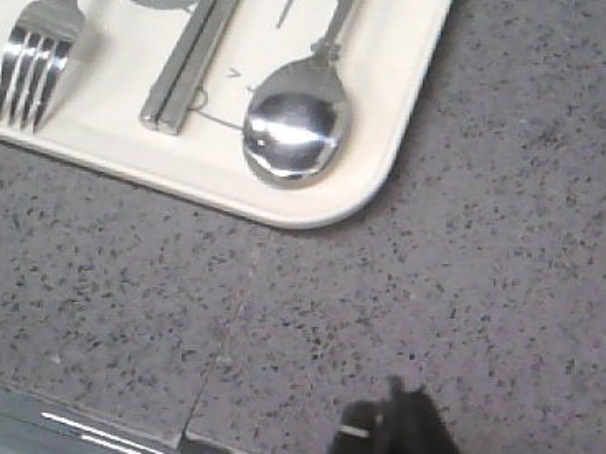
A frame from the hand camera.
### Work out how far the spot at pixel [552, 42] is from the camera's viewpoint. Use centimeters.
31.7 centimeters.

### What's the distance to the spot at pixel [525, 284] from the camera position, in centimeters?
27.6 centimeters.

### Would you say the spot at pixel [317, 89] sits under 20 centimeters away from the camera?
No.

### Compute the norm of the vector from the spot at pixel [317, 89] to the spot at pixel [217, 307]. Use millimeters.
88 millimeters.

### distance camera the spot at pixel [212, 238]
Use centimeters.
29.0 centimeters.

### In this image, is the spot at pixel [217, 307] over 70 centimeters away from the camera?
No.

